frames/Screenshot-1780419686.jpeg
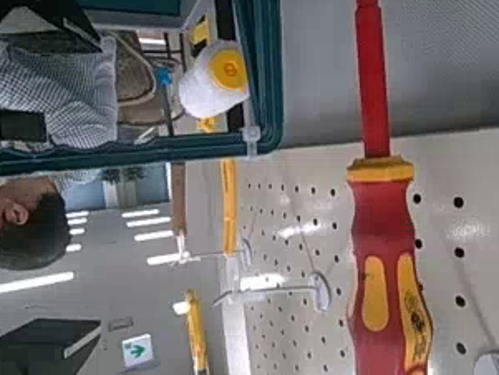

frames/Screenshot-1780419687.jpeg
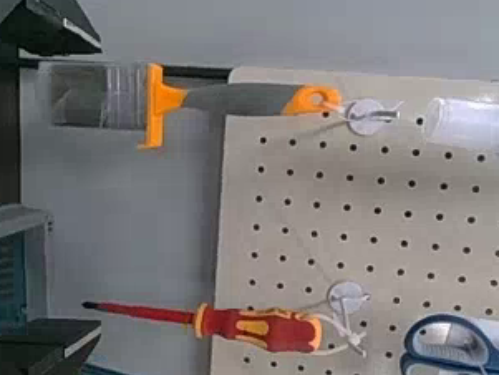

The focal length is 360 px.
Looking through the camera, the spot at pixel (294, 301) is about 362 millimeters away.
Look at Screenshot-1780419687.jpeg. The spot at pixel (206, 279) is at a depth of 413 millimeters.
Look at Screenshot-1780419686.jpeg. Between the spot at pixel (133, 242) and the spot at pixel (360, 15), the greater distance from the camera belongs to the spot at pixel (133, 242).
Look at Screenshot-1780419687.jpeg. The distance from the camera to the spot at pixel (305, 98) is 252 millimeters.
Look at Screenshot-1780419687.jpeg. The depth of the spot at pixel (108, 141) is 422 millimeters.
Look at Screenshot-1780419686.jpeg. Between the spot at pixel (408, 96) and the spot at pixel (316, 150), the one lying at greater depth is the spot at pixel (316, 150).
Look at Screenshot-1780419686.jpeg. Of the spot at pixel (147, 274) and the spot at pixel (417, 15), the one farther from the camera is the spot at pixel (147, 274).
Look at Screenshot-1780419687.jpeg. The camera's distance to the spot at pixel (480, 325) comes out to 301 millimeters.
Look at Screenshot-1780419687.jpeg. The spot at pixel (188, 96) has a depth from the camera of 276 millimeters.
